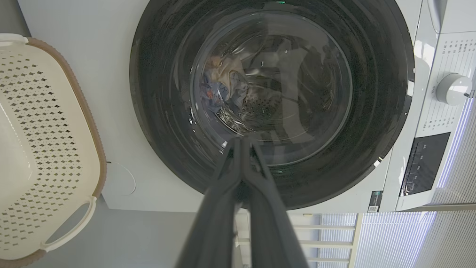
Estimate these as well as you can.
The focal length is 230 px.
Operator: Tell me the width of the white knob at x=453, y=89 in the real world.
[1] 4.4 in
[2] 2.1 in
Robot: 2
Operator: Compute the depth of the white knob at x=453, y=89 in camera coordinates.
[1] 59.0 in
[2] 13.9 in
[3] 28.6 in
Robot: 2
